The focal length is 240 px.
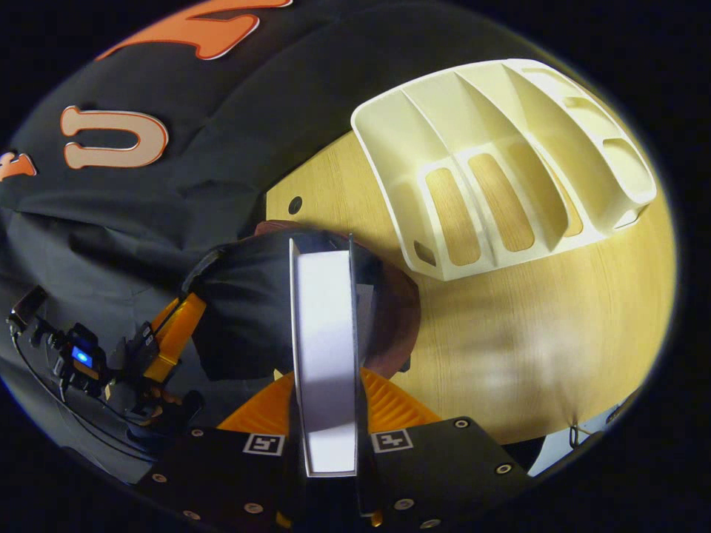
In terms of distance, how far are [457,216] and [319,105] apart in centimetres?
35.5

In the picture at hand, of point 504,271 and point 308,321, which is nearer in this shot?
point 308,321

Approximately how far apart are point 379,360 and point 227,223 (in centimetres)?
57.2

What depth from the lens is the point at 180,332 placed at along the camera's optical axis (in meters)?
0.176

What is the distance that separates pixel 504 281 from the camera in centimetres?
28.0

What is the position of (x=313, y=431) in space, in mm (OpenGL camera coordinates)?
(-18, -101, -99)

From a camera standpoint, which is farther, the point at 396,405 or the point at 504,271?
the point at 504,271

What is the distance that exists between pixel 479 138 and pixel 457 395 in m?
0.436

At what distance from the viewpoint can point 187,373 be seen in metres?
0.596

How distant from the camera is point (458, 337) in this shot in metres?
0.304

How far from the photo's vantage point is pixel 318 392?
10.7 cm

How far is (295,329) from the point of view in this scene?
4.49 inches

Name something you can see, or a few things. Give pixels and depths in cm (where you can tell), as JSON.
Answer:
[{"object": "cream bookshelf", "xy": [495, 170], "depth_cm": 29.5}, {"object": "schoolbag", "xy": [258, 311]}, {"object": "wooden table", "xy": [510, 340], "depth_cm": 25.7}]

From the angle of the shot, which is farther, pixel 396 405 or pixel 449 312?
pixel 449 312

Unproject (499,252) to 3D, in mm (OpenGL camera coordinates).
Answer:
(199, 22, -287)

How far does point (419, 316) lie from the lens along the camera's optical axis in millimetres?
331

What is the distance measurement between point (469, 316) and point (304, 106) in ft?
1.655

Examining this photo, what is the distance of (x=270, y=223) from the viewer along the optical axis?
1.507 ft
